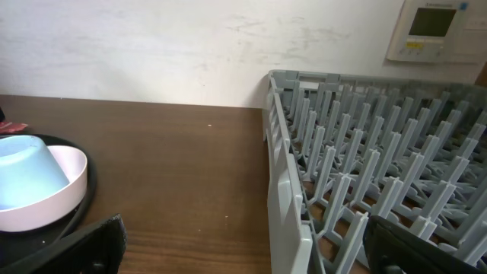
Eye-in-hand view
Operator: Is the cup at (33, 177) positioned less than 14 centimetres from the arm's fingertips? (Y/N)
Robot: N
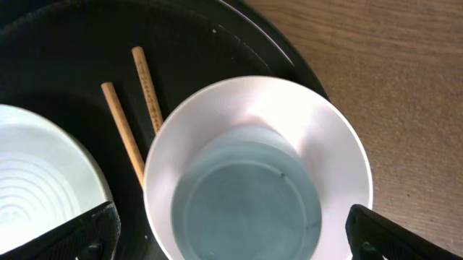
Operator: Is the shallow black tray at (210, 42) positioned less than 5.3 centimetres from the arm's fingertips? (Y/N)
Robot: N
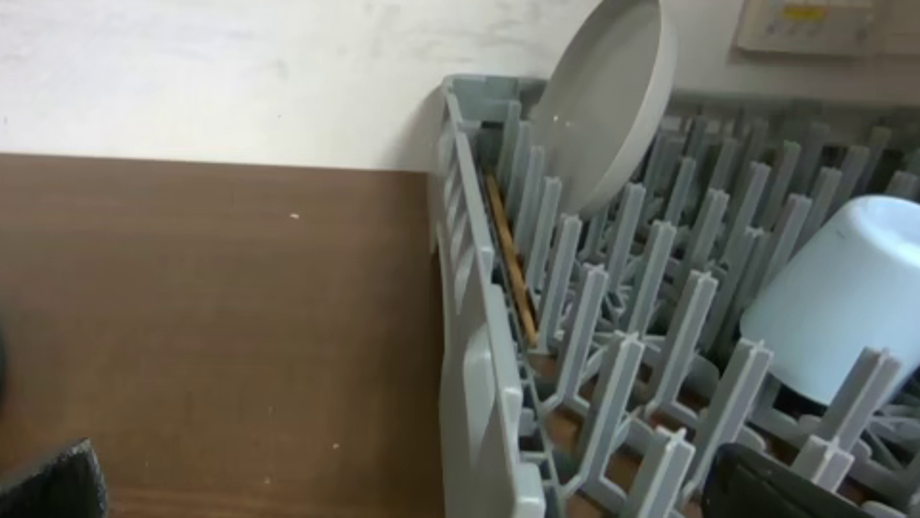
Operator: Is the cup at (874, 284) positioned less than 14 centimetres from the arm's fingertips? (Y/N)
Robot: N
